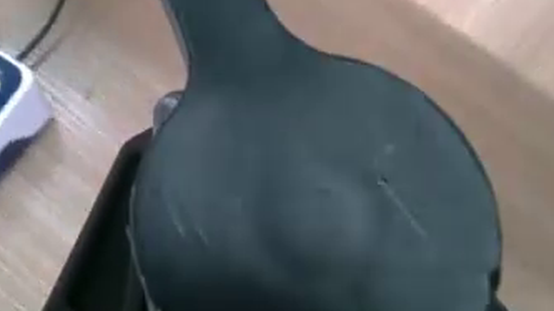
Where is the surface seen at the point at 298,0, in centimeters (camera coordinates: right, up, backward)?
(1.7, 13.6, -48.7)

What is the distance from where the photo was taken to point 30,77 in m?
0.34

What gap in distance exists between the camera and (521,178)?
47.3cm

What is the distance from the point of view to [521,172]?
0.47m

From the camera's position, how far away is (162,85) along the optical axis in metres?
0.43

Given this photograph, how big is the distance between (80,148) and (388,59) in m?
0.27

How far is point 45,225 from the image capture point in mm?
372

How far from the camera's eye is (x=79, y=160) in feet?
1.29

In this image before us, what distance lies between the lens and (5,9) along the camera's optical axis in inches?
16.77

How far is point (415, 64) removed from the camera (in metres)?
0.49

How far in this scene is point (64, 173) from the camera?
38.8cm

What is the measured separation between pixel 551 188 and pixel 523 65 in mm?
107

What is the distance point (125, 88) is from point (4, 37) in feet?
0.36

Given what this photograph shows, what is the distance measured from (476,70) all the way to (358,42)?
10.6 cm

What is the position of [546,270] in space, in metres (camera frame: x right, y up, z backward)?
(0.206, -0.089, -0.449)

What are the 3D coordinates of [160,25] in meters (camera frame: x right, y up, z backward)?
(-0.099, 0.110, -0.451)
